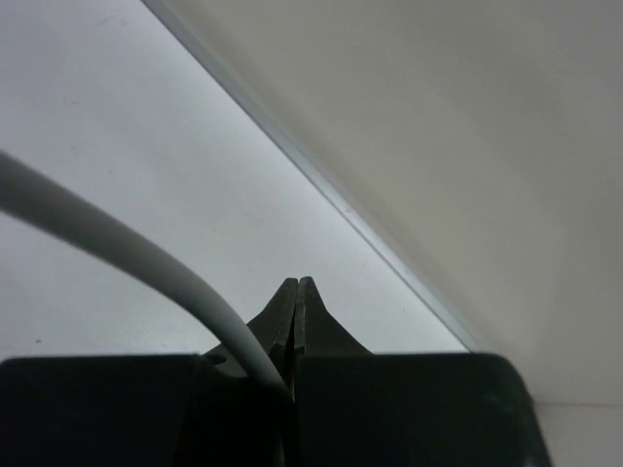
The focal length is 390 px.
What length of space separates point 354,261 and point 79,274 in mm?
333

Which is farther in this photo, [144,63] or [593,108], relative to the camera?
[144,63]

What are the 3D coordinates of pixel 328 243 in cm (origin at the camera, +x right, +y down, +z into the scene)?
(2.1, 1.0, 53.1)

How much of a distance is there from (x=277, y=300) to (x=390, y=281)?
460 millimetres

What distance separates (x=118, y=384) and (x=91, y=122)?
49.1 cm

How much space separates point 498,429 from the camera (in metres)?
0.030

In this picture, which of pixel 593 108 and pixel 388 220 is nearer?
pixel 593 108

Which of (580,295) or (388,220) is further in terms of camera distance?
(388,220)

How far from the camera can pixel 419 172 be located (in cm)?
48.6

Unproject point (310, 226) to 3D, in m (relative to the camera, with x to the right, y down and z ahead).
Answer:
(-0.005, -0.014, 0.526)

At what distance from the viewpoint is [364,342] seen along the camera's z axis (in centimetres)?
50.4

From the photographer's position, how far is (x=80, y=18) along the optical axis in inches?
18.61

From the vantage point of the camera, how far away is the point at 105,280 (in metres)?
0.389

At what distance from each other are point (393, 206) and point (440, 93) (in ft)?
0.594

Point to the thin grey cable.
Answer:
[127,248]

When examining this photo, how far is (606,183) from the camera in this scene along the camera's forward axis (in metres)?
0.364

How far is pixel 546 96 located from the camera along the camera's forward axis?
350 millimetres

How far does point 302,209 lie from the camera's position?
1.738ft
